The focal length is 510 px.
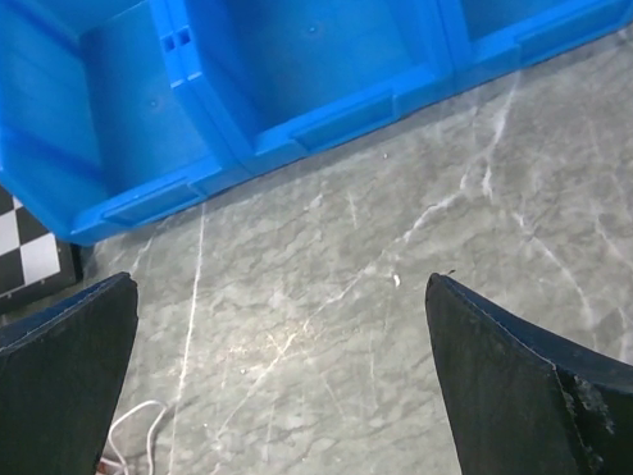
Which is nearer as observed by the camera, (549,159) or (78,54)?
(549,159)

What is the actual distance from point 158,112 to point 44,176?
11.5 cm

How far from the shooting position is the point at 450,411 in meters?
0.129

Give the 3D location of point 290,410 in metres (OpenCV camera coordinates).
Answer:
(-0.018, 0.121, 0.354)

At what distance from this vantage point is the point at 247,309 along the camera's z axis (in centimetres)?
37.8

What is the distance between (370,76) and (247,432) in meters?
0.279

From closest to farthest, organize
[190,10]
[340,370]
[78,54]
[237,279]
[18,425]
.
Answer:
[18,425] → [190,10] → [340,370] → [237,279] → [78,54]

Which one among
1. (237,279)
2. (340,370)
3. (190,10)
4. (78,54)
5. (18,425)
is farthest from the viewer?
(78,54)

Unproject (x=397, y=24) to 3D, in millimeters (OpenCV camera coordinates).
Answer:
(63, -165, 388)

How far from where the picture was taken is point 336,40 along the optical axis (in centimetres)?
40.1

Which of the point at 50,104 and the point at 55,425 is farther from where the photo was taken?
the point at 50,104

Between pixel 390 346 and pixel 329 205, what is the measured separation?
0.110 m

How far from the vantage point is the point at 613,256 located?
0.321 meters

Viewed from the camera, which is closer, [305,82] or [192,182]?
[192,182]

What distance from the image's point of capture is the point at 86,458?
4.49 inches

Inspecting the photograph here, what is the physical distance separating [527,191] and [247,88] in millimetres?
219

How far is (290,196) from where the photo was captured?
387 millimetres

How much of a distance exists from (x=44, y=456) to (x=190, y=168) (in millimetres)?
274

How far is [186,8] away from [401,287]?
9.14 inches

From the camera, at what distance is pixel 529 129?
0.349 meters

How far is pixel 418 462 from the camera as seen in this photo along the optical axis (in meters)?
0.326

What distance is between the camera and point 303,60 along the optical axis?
0.405 m

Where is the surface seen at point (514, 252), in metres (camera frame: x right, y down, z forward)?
(0.130, 0.010, 0.337)
